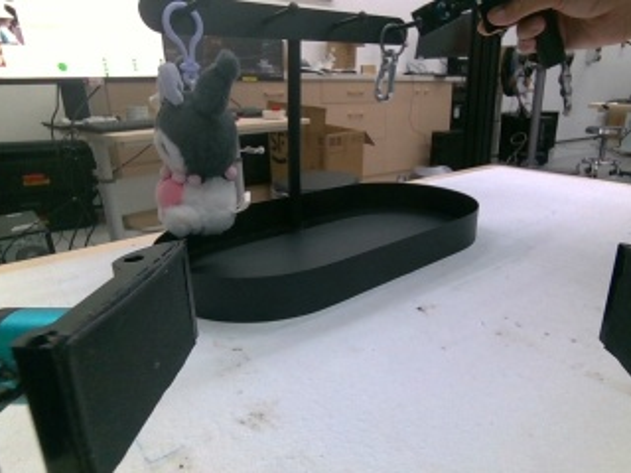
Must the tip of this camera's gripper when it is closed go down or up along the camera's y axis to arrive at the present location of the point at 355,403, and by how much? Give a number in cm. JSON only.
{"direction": "down", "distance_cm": 6.8}

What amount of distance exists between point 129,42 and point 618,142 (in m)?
3.674

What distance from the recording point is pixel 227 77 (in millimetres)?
292

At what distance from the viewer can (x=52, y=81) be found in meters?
1.461

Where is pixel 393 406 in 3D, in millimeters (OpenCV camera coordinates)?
(35, 76, 188)

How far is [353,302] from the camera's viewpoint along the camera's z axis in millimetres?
282

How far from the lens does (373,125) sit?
3.121 metres

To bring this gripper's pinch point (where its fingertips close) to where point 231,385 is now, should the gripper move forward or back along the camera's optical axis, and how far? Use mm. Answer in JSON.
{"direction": "forward", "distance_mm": 97}

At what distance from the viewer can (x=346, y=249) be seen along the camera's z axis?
0.372 m

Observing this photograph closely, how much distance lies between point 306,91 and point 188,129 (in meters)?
2.624

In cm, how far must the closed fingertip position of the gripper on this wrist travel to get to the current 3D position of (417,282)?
20.2

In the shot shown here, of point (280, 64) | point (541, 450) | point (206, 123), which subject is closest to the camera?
point (541, 450)

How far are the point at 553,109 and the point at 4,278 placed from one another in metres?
4.479

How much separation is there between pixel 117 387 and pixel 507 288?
0.909 ft

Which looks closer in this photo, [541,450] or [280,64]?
[541,450]

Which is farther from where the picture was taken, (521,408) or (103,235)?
(103,235)

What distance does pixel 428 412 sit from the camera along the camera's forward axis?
18.3 centimetres

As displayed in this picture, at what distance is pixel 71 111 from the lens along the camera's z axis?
1.604 meters

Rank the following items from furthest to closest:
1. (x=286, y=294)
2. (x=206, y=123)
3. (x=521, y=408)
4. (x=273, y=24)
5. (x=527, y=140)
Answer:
(x=527, y=140), (x=273, y=24), (x=206, y=123), (x=286, y=294), (x=521, y=408)

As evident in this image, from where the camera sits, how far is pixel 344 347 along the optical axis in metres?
0.232

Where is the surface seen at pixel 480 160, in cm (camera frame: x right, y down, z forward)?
(62.6, -28.9, 157.4)

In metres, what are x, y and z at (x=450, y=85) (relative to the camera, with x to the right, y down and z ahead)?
(1.113, -1.242, 3.425)

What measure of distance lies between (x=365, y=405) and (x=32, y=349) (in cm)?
15.8

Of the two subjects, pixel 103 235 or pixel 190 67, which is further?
pixel 103 235

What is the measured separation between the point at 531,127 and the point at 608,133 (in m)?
0.664

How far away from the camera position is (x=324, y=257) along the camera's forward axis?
35.8 centimetres

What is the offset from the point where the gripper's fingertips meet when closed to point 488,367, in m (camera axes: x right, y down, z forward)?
(0.067, 0.059, 0.097)
